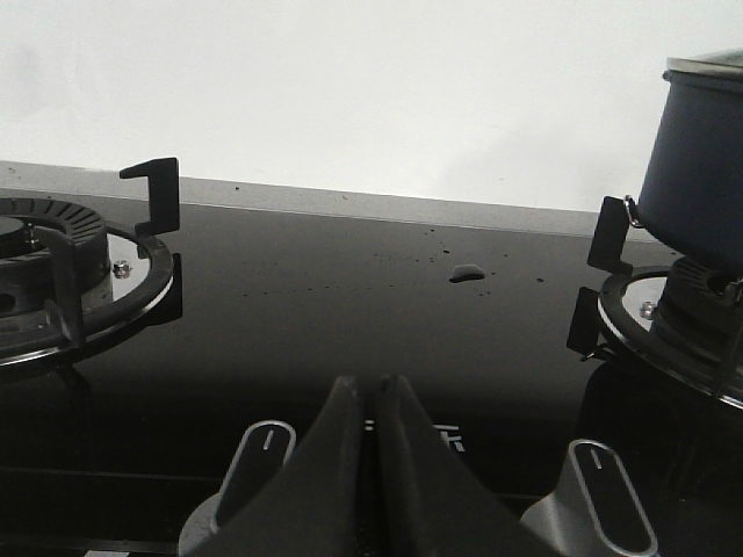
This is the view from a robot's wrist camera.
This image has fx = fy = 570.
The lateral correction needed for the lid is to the right.
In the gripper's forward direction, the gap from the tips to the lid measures 173 mm.
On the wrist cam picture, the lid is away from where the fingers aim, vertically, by 59 mm up.
